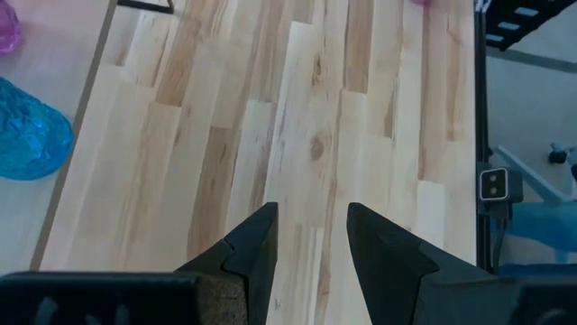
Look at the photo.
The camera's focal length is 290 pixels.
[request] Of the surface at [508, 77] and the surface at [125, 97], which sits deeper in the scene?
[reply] the surface at [508, 77]
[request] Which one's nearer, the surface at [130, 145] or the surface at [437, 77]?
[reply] the surface at [130, 145]
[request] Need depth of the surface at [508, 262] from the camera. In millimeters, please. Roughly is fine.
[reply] 1227mm
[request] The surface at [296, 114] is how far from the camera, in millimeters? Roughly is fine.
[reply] 429mm
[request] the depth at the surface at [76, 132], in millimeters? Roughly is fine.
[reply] 250mm
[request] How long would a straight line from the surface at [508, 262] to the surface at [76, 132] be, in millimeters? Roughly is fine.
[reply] 1547mm
